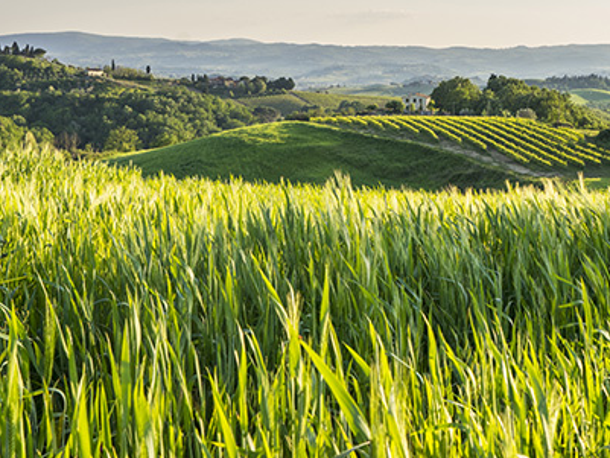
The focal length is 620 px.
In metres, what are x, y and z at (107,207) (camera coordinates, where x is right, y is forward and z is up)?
(-1.35, 4.32, 0.15)

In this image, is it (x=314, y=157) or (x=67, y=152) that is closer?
(x=67, y=152)

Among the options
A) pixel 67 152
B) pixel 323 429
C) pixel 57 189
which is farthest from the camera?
pixel 67 152

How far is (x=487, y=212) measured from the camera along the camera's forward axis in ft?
13.5

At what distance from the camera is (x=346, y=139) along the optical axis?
78314 millimetres

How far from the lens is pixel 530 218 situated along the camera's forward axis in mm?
3801

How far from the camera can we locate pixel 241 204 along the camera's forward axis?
4.41 meters

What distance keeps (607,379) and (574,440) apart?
0.27 metres

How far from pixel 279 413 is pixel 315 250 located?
1.69m

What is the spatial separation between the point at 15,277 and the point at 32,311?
186 millimetres

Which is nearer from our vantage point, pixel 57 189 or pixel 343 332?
pixel 343 332

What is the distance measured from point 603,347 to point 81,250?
2.41 m

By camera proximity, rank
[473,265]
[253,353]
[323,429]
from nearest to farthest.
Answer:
[323,429] < [253,353] < [473,265]

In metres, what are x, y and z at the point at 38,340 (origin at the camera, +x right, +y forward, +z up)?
(-1.03, 2.48, -0.43)

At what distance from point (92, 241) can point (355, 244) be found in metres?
1.33

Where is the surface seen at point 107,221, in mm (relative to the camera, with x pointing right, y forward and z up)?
(-1220, 3904, 49)

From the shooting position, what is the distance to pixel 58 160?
34.3 feet

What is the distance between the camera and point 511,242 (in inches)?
139

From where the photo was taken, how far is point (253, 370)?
2283mm

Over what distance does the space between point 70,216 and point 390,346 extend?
255 centimetres

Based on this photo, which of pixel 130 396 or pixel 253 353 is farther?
pixel 253 353

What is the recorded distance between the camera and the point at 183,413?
1816 mm

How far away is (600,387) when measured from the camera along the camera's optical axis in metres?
1.67
